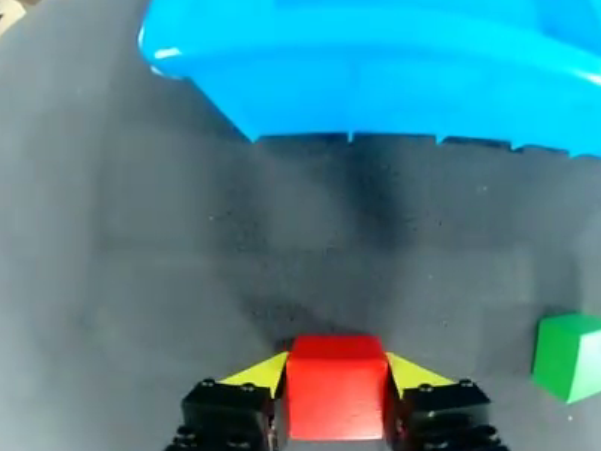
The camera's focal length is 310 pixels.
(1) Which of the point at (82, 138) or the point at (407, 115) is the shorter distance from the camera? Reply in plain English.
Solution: Weighing the point at (82, 138) against the point at (407, 115) for camera distance, the nearer is the point at (407, 115).
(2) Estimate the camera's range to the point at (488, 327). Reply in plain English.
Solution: The point at (488, 327) appears at a camera distance of 4.0 inches.
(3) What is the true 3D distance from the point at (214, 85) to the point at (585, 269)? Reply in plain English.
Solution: The real-world distance between the point at (214, 85) and the point at (585, 269) is approximately 6.3 inches.
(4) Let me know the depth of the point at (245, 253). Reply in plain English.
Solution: The point at (245, 253) lies at roughly 4.6 inches from the camera.
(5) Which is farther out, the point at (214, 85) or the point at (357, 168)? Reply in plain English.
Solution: In terms of distance to the camera, between the point at (214, 85) and the point at (357, 168) the larger belongs to the point at (357, 168).
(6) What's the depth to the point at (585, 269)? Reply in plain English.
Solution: From the viewpoint of this photo, the point at (585, 269) is 3.8 inches away.
